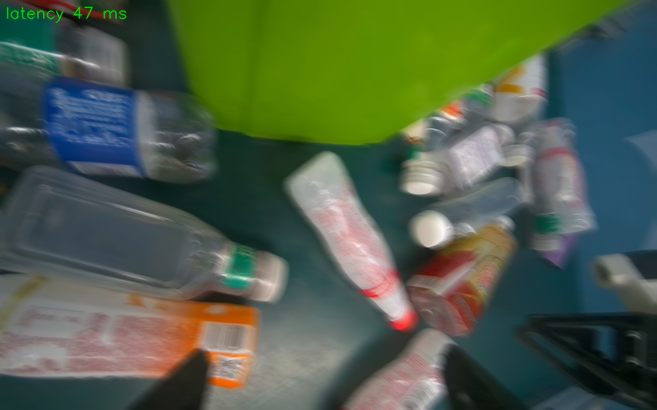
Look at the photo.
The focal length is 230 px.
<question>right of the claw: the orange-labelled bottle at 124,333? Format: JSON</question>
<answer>{"value": false}</answer>
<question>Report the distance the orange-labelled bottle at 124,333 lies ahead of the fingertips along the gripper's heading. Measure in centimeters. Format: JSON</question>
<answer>{"value_cm": 3.6}</answer>
